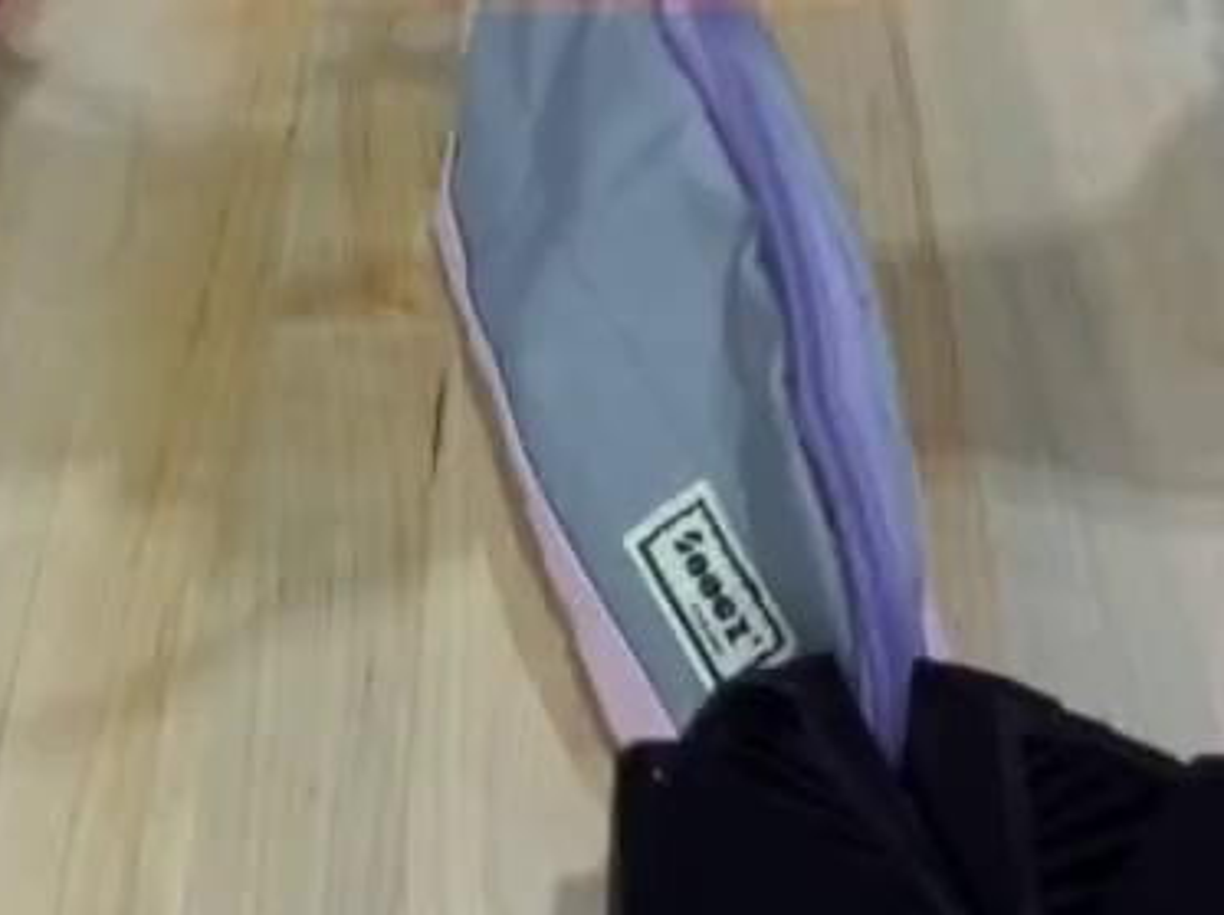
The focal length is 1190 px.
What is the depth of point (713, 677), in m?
0.212
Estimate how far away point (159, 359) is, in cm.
30.9
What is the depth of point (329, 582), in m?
0.282
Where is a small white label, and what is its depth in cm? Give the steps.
Pixel: (717, 605)
Opposite edges: (667, 612), (750, 565)
Apparent size = sqrt((750 - 667)^2 + (612 - 565)^2) = 95 px
True size: about 1.7 cm
Distance from the camera = focal length * true size / apparent size = 1190 * 1.7 / 95 = 21.3 cm
